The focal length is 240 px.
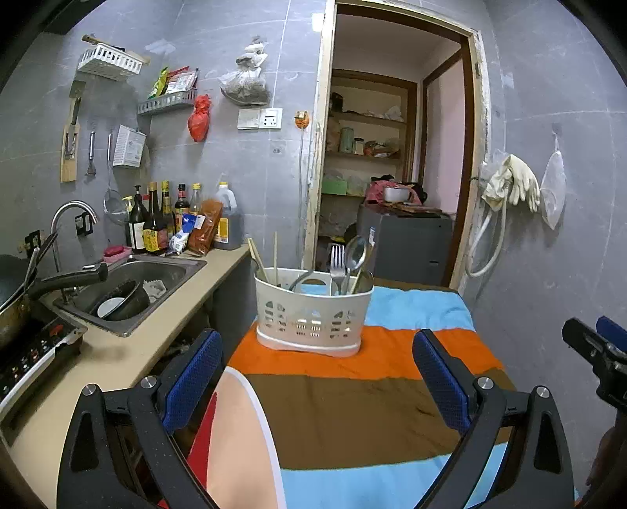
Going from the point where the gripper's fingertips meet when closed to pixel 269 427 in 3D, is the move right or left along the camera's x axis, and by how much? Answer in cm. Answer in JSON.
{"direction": "left", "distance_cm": 5.6}

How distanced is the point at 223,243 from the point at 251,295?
0.287m

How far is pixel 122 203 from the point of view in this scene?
69.3cm

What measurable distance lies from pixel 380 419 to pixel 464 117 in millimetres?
1586

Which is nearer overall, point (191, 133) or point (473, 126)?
point (191, 133)

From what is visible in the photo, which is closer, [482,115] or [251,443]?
[251,443]

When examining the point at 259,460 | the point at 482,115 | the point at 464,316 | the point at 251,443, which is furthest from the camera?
the point at 482,115

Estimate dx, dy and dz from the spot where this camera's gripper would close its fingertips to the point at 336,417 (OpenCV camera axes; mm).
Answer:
(28, 166, 139)

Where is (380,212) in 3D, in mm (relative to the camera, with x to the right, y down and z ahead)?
(372, -293, 1312)

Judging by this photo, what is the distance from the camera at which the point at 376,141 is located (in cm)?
197.6

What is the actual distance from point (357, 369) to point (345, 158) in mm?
2039

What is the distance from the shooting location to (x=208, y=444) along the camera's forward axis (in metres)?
0.208

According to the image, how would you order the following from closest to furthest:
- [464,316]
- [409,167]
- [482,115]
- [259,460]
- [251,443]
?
[259,460]
[251,443]
[464,316]
[482,115]
[409,167]

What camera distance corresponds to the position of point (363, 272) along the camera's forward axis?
1.240 ft

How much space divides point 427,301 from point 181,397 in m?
0.599

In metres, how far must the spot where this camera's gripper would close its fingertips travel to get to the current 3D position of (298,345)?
0.274

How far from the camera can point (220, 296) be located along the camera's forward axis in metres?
1.024

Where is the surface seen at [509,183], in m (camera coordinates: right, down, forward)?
(0.736, -0.306, 0.648)

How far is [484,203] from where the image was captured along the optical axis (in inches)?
32.93

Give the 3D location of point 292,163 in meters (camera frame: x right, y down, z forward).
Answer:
(-0.081, -0.372, 0.835)

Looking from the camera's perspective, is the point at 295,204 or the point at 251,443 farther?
the point at 295,204

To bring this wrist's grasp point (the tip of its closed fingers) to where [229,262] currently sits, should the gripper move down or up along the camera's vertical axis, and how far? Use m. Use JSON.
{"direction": "up", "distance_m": 0.041}

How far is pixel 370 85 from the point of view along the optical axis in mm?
1719

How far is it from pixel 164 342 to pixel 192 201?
0.677 m

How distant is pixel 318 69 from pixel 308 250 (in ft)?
2.428

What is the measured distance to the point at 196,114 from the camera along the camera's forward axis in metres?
0.698

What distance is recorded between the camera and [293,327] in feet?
1.215
